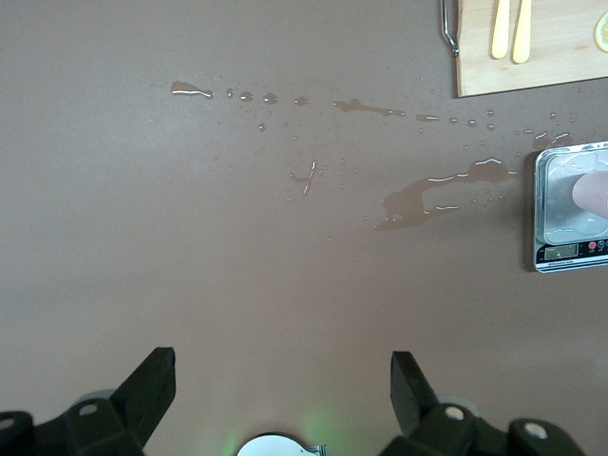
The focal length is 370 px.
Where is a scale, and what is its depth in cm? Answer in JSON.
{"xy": [571, 235], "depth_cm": 57.7}
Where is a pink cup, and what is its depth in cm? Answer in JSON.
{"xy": [590, 192], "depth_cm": 51.3}
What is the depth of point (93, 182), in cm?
58.5
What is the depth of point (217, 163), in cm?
58.1
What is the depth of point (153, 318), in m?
0.65
